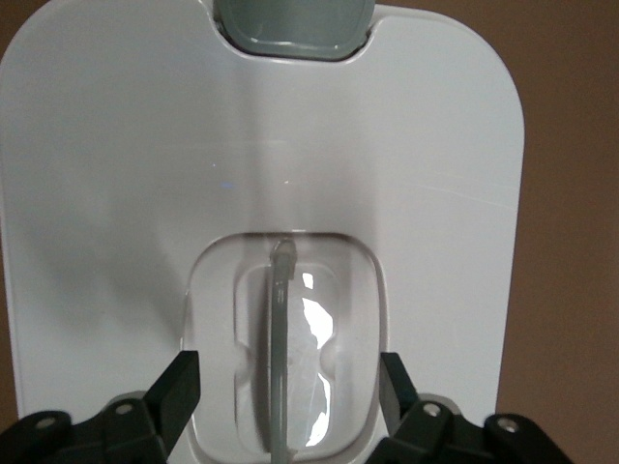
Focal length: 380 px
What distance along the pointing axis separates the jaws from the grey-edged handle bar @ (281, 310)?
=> 0.9 cm
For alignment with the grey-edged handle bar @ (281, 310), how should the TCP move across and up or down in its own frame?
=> left 0.4 cm / up 2.8 cm
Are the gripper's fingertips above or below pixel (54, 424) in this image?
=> above
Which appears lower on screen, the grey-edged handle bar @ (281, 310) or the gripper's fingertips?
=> the gripper's fingertips
